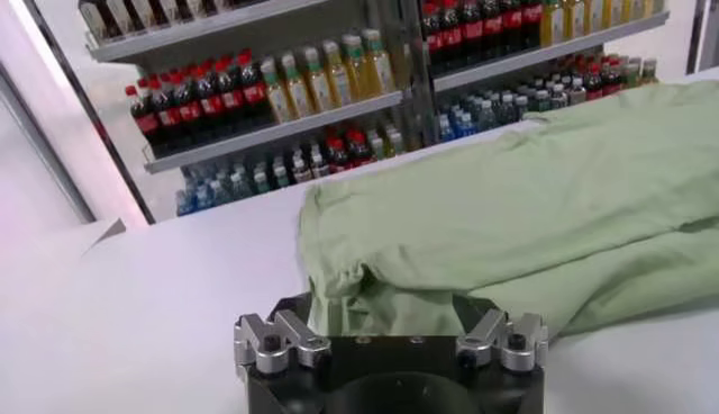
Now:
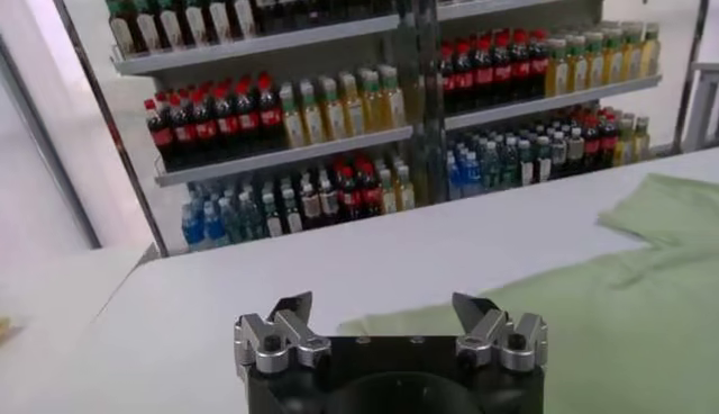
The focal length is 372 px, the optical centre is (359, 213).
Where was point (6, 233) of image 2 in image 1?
[16, 234]
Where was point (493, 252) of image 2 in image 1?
[457, 196]
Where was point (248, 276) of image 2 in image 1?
[204, 242]
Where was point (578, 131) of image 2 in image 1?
[579, 81]
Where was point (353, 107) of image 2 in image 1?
[338, 76]
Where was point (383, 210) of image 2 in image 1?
hidden
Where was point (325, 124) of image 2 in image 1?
[310, 96]
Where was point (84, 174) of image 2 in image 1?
[84, 171]
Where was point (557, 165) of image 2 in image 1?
hidden
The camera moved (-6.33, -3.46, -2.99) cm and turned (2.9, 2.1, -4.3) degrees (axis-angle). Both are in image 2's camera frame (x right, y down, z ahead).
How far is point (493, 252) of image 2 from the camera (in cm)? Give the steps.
In image 1: (457, 196)
Lens distortion: small
With the camera's turn undone = (457, 196) rotated by (-2.9, -2.1, 4.3) degrees = (443, 222)
Parallax in x = 443 − 493 = -50 px
Pixels from centre = 443 − 359 = 84 px
Depth = (focal length × move right − pixels from centre × move ahead) / parallax = (372 × (-6.33) − 84 × (-2.99)) / (-50) = (-2354.76 − (-251.16)) / (-50) = -2103.6 / (-50) = 42.1 cm
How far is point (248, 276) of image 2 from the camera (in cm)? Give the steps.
In image 1: (204, 242)
Lens distortion: small
With the camera's turn undone = (204, 242) rotated by (-2.9, -2.1, 4.3) degrees = (185, 249)
Parallax in x = 185 − 248 = -63 px
Pixels from centre = 185 − 359 = -174 px
Depth = (focal length × move right − pixels from centre × move ahead) / parallax = (372 × (-6.33) − (-174) × (-2.99)) / (-63) = (-2354.76 − 520.26) / (-63) = -2875.02 / (-63) = 45.6 cm
